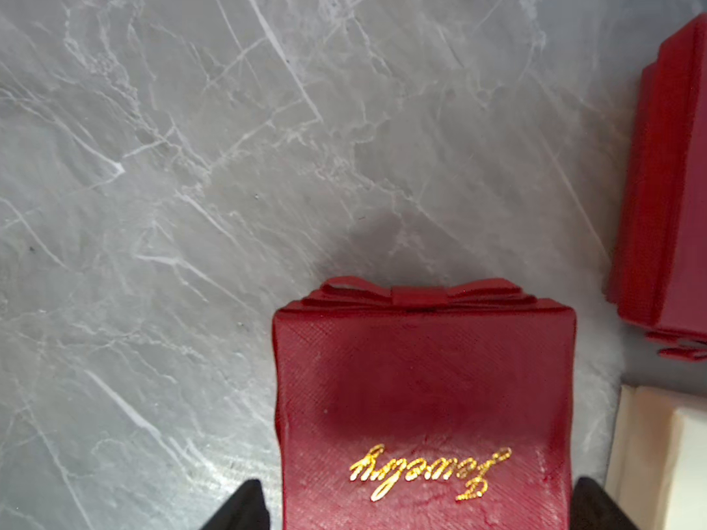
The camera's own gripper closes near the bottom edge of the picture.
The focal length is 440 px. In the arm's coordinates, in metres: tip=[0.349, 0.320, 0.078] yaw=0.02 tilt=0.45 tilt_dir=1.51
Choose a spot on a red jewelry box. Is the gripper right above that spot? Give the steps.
Red jewelry box: pixel (426, 480)
Spot straight below the gripper: (417, 446)
Gap right in the picture ≈ 0.003 m
Gap up in the picture ≈ -0.010 m
Picture right, in the arm's axes = (cos(yaw), sin(yaw)) = (cos(0.02), sin(0.02)) = (1.000, 0.020)
Picture up, in the arm's axes = (-sin(yaw), cos(yaw)) = (-0.020, 1.000)
Move = gap right × picture right + gap up × picture up = 0.003 × (1.000, 0.020) + (-0.010) × (-0.020, 1.000) = (0.003, -0.010) m
Goal = tip + move = (0.349, 0.320) + (0.003, -0.010) = (0.352, 0.310) m
Length of the move = √(0.003² + (-0.010)²) = 0.010 m
Lined up (within 0.02 m)? 0.010 < 0.02, so yes
